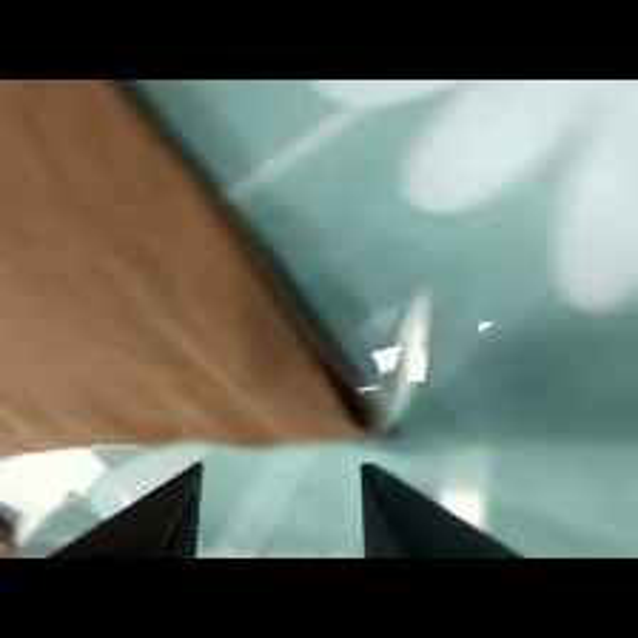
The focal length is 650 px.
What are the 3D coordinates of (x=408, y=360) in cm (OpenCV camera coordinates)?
(3.3, 0.1, 16.3)

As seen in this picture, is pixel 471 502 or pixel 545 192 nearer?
pixel 545 192

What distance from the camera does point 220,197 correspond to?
0.508 feet

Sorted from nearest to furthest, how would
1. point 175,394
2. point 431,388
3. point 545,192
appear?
point 545,192
point 431,388
point 175,394

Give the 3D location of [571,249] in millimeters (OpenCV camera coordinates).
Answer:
(55, -20, 122)

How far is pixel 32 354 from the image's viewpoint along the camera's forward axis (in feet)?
0.853

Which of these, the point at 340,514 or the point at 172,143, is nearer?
the point at 172,143

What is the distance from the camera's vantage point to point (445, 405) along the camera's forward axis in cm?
16.8

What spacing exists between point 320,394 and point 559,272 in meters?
0.080

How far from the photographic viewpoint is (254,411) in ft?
0.695

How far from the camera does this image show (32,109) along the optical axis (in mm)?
163

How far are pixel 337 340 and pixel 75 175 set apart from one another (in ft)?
0.267

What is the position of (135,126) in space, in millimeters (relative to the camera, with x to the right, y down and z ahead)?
(-33, -53, 150)

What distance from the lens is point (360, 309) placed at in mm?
158

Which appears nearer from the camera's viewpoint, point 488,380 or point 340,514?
point 488,380

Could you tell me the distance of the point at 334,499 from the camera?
0.230 meters

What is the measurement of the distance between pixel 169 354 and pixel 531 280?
0.119 m

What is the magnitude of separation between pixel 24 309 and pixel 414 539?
0.164m

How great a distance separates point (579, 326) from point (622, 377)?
0.050 feet

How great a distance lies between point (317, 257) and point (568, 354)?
0.193ft

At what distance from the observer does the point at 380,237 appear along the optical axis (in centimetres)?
14.1

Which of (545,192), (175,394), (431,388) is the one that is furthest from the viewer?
(175,394)

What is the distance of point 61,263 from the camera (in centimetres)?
20.5
